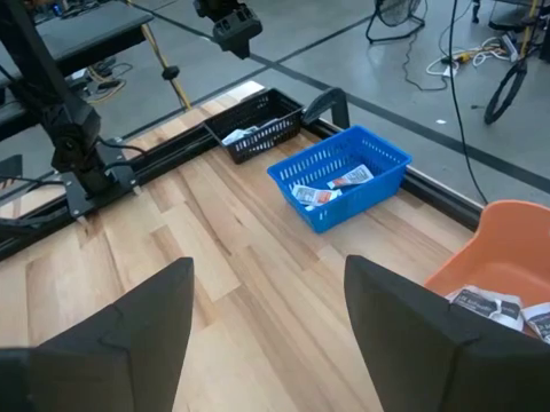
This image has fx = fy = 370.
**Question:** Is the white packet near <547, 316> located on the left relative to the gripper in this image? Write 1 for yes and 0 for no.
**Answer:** 0

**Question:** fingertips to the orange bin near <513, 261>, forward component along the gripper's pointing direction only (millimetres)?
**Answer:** roughly 231 millimetres

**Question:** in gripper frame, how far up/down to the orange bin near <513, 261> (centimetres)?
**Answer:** down by 12.4 centimetres

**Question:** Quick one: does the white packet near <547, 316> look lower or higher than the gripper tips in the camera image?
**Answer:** lower

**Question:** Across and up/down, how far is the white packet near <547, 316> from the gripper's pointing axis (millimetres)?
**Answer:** right by 267 millimetres, down by 151 millimetres

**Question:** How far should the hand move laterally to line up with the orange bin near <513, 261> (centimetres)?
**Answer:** right by 26.7 centimetres

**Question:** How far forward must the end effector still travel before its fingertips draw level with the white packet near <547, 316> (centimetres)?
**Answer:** roughly 17.9 centimetres

